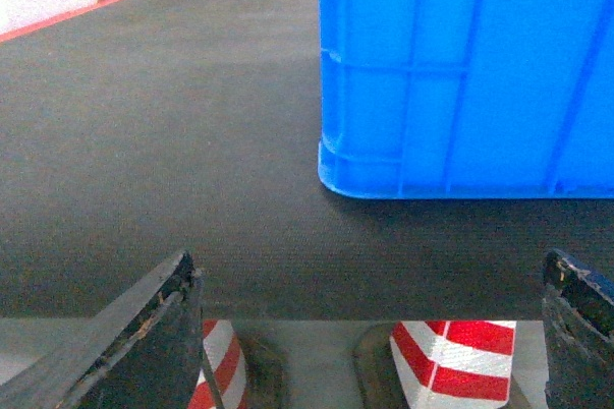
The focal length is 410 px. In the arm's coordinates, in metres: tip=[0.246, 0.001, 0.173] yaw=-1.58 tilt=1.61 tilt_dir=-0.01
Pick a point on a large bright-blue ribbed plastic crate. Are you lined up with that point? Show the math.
Large bright-blue ribbed plastic crate: pixel (479, 52)
Going straight down, the gripper lands: below the image
Offset right in the image ≈ 0.062 m
Offset up in the image ≈ 0.127 m
Image right, in the arm's axes = (cos(yaw), sin(yaw)) = (cos(-1.58), sin(-1.58)) = (-0.009, -1.000)
Image up, in the arm's axes = (-sin(yaw), cos(yaw)) = (1.000, -0.009)
Move = offset right × image right + offset up × image up = 0.062 × (-0.009, -1.000) + 0.127 × (1.000, -0.009) = (0.126, -0.063) m
Goal = tip + move = (0.246, 0.001) + (0.126, -0.063) = (0.372, -0.062) m
Length of the move = √(0.126² + (-0.063)²) = 0.141 m
Lined up (within 0.02 m)? 0.141 ≥ 0.02, so no
